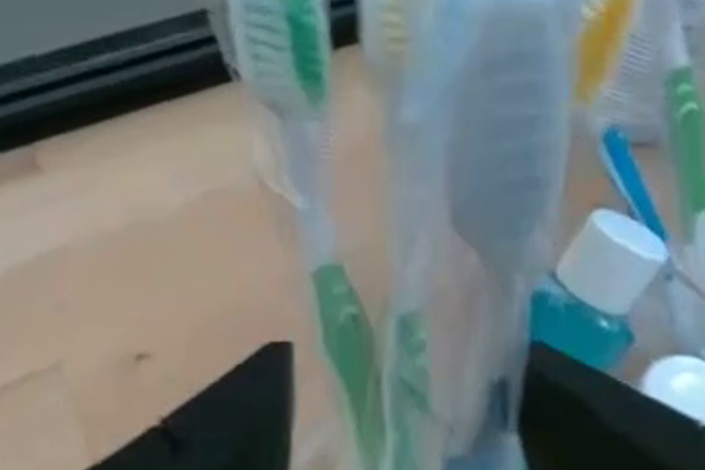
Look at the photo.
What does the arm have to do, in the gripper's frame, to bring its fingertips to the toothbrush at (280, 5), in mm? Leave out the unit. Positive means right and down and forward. [-19, -55, 15]
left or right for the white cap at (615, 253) right
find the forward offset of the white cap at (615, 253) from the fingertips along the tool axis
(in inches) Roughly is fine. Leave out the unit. 3
